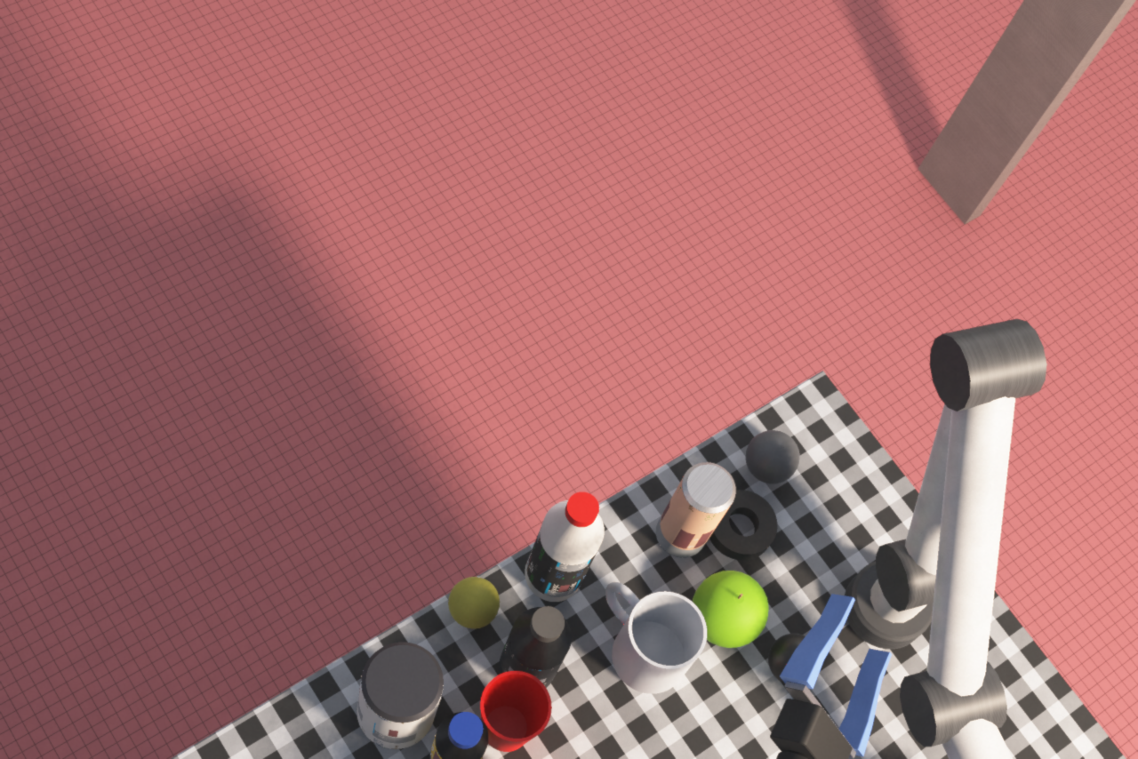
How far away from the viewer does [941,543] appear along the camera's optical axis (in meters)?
1.411

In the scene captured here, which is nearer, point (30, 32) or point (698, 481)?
point (698, 481)

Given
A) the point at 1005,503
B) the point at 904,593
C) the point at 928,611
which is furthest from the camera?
the point at 1005,503

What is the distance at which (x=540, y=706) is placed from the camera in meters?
1.495

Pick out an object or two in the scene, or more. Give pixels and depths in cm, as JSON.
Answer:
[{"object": "can", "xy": [695, 509], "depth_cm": 153.3}]

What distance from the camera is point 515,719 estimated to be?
154.2 cm

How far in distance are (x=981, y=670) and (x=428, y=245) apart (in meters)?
1.576

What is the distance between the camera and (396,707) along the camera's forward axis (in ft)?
4.666

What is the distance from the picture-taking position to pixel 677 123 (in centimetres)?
300.1

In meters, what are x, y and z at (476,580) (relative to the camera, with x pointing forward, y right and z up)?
(1.555, -0.090, -0.196)

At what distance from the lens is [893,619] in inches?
63.22

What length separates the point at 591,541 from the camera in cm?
148.5

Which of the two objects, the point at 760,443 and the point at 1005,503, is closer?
the point at 760,443

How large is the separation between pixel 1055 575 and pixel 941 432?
4.656ft

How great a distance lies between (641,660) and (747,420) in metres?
0.337

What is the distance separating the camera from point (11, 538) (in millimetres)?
2457

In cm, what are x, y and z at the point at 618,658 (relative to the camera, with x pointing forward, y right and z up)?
(156.2, 4.8, -27.3)

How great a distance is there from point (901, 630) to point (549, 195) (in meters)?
1.449
